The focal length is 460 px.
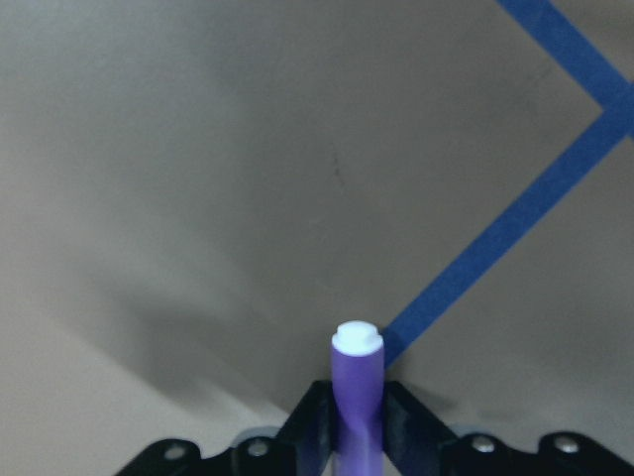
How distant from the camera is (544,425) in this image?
0.152 m

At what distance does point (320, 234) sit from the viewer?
0.465 ft

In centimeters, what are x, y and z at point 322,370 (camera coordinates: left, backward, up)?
(-0.1, -15.0, -4.2)

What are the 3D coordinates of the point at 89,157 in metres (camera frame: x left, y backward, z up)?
(0.070, -0.139, 0.025)

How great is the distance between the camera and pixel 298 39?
132mm

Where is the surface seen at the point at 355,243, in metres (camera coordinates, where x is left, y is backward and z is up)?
(-0.011, -0.142, -0.001)

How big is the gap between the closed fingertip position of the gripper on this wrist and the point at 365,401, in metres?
0.024

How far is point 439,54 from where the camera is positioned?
0.132 metres

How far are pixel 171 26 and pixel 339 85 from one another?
0.167ft

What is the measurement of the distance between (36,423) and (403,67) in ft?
0.544

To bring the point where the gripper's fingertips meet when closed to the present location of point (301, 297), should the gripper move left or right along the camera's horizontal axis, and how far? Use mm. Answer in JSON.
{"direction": "left", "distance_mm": 18}

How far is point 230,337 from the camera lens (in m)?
0.148

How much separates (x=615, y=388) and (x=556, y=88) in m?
0.098

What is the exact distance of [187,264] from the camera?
144 mm

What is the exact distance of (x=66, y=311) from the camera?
0.148 metres

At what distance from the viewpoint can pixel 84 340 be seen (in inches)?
5.88

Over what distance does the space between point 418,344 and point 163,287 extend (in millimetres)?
83

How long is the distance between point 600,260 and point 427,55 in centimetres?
8.2

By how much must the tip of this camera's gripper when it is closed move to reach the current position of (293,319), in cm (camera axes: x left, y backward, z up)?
(2.1, 1.3, 3.2)

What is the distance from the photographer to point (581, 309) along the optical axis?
0.144 m

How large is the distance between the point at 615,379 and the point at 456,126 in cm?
9.7
